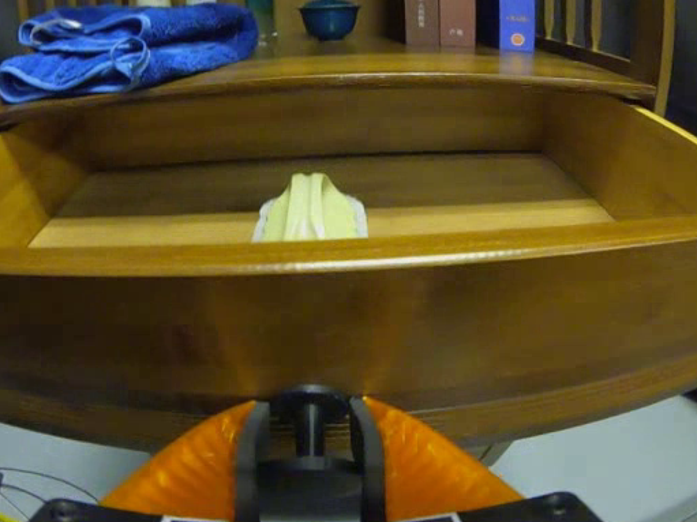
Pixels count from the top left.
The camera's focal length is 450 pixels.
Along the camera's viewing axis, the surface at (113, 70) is 9.0 inches out.
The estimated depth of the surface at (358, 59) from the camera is 12.1 inches.
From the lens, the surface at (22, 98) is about 10.0 inches away.
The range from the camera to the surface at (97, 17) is 11.6 inches.
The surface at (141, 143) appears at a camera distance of 15.4 inches.
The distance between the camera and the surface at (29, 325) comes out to 4.6 inches.
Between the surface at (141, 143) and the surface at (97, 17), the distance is 6.0 inches.
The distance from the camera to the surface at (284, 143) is 15.9 inches.
